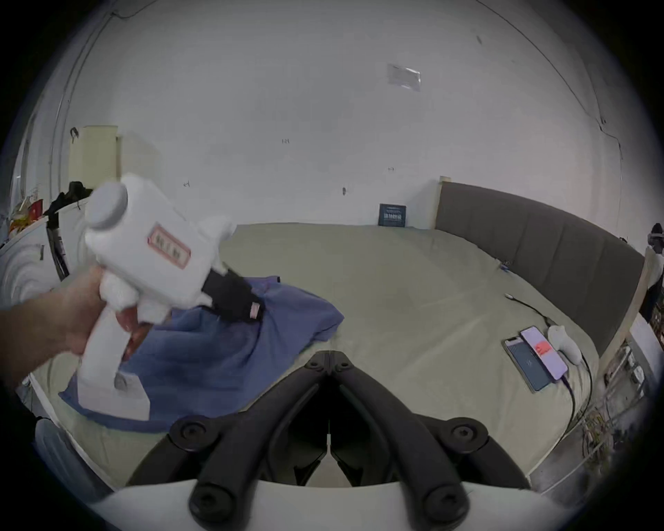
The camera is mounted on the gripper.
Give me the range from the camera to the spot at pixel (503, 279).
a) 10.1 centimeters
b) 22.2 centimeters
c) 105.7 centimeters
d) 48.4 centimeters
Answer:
d) 48.4 centimeters
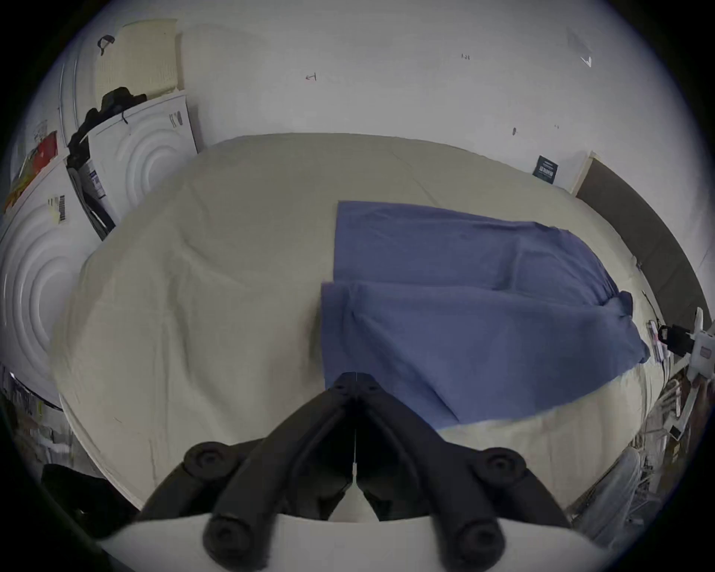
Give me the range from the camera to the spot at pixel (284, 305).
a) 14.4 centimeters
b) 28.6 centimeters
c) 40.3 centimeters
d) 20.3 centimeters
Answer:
d) 20.3 centimeters
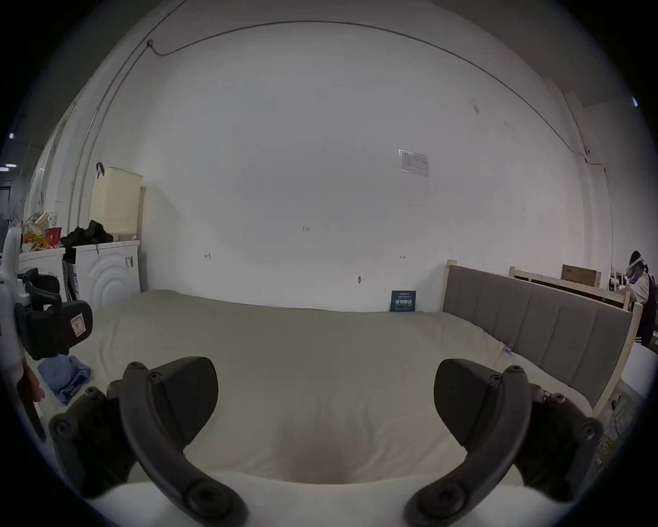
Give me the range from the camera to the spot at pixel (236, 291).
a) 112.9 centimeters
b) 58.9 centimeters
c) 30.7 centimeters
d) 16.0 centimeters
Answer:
a) 112.9 centimeters
